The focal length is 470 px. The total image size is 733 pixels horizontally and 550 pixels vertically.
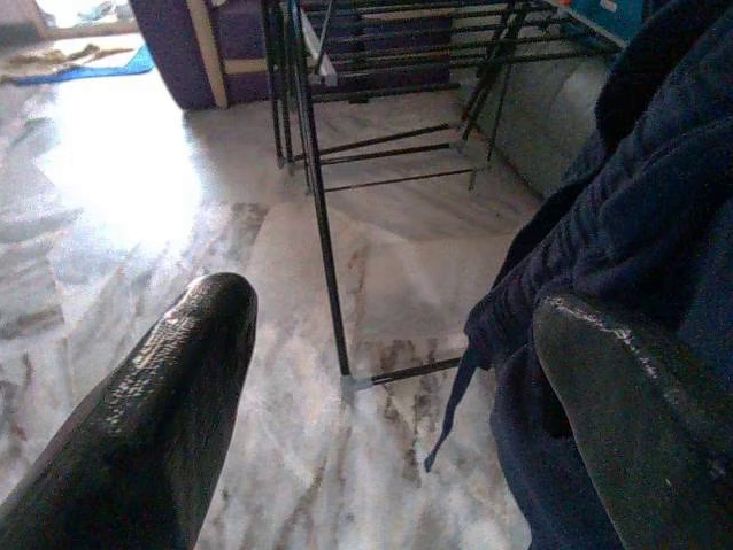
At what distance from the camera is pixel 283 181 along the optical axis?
129.1 centimetres

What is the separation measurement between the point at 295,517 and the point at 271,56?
87.5 centimetres

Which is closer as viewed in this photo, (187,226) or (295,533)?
(295,533)

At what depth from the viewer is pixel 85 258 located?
1.090 metres

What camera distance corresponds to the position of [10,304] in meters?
0.996

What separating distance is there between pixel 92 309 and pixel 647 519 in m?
1.104

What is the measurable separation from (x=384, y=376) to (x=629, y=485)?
2.585 feet

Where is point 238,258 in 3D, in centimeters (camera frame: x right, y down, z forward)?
(-29.6, -3.7, 108.1)

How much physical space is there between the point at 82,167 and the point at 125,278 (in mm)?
529

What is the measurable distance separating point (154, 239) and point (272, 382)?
52.3cm

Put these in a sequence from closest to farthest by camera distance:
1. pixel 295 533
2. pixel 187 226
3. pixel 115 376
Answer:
pixel 115 376 → pixel 295 533 → pixel 187 226

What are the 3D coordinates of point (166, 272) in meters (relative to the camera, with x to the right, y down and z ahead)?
(-0.453, -0.005, 1.054)

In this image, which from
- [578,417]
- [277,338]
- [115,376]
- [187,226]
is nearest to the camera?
[115,376]

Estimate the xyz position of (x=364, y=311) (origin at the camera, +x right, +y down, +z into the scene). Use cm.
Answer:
(-0.3, 7.6, 96.2)

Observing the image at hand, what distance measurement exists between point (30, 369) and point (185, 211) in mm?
498

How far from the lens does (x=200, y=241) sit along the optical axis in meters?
1.127

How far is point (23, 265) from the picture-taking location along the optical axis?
107.5 centimetres

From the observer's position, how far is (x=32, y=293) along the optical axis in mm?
1015

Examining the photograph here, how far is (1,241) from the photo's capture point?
3.724 feet

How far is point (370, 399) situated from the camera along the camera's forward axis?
834 millimetres

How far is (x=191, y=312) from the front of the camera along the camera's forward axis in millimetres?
78

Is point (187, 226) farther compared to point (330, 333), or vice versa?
point (187, 226)

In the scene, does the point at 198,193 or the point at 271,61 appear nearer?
the point at 271,61
